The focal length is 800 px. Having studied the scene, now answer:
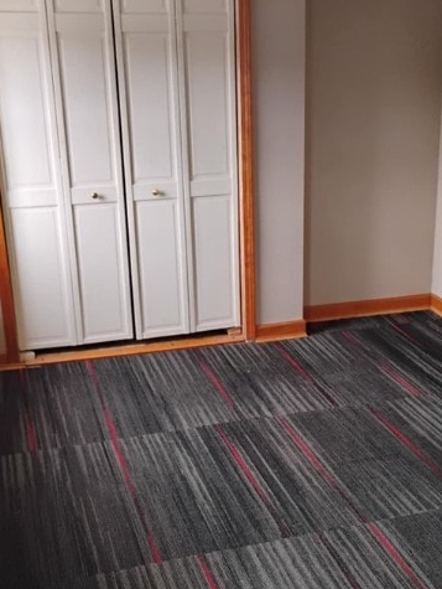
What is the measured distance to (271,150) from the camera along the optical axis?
424cm

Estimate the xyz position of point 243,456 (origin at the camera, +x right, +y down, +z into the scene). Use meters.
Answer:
(0.09, 0.67, 3.28)

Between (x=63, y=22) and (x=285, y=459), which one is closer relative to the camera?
(x=285, y=459)

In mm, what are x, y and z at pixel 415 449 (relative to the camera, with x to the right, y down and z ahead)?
(807, 643, 3277)

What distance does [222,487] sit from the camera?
3.05 metres

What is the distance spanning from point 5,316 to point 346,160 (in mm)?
2044

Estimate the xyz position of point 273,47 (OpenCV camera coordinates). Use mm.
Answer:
(266, -1248, 4106)

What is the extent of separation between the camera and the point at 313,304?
15.6 feet

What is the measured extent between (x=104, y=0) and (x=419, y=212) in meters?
2.15

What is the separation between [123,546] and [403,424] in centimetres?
141

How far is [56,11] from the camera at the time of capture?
152 inches

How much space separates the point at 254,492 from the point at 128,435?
2.35 ft

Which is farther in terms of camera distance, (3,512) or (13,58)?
(13,58)

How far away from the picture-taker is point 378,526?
9.04 ft

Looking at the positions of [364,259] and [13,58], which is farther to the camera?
[364,259]

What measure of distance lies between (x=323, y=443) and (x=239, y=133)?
1.71 metres

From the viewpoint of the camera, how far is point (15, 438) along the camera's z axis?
3472mm

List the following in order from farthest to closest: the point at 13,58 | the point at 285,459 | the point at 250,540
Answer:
the point at 13,58 → the point at 285,459 → the point at 250,540

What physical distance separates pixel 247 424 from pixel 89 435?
2.25 feet

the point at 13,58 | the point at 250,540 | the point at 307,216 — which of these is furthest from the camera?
the point at 307,216

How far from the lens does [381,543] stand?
2662 millimetres

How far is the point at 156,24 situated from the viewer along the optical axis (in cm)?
398

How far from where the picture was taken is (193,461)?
325cm
